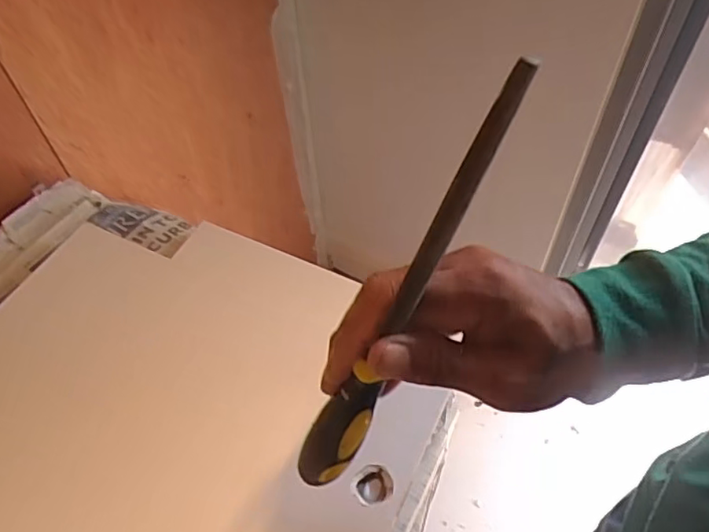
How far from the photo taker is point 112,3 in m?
0.66

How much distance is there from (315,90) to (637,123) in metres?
0.53

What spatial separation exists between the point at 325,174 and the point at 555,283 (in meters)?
1.01

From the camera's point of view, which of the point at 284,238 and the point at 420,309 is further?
the point at 284,238

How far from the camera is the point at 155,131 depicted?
2.624ft

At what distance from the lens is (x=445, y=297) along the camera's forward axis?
0.26 meters

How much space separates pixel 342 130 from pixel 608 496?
0.86m

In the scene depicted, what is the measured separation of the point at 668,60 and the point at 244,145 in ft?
2.10

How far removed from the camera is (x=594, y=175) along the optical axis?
0.92 m

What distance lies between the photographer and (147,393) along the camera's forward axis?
1.742 ft

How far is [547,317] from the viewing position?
0.27m

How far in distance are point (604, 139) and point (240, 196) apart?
0.60 m

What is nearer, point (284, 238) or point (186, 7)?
point (186, 7)

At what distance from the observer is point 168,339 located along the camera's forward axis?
53.4cm

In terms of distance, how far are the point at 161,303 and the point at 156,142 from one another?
356 millimetres

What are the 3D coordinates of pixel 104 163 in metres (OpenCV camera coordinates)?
(-0.320, -0.131, 0.737)

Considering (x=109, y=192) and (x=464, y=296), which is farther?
(x=109, y=192)

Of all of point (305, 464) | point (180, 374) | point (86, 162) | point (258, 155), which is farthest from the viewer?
point (258, 155)

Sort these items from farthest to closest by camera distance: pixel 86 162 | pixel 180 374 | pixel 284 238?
1. pixel 284 238
2. pixel 86 162
3. pixel 180 374

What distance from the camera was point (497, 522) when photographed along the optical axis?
1.11 meters

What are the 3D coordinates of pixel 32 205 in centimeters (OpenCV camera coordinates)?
(-34.4, -6.4, 61.6)

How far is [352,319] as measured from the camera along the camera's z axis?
28.1 centimetres

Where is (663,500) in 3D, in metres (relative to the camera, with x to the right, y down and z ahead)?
(0.184, 0.139, 0.342)
